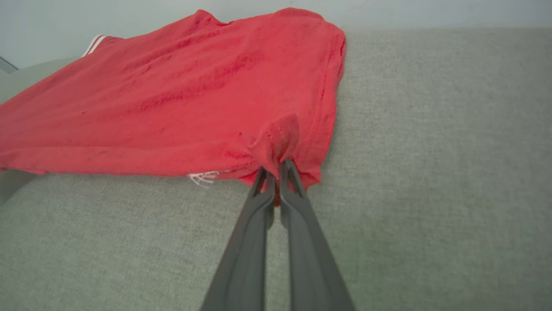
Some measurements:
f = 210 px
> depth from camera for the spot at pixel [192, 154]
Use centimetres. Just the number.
16.5
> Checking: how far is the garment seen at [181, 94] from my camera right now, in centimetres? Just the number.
21.4
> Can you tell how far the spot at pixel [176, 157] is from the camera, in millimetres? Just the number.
166
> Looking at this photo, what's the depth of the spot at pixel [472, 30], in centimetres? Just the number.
22.0
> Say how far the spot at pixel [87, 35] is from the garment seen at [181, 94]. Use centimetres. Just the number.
53.5
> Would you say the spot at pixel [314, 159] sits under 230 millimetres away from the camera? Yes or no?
Yes.
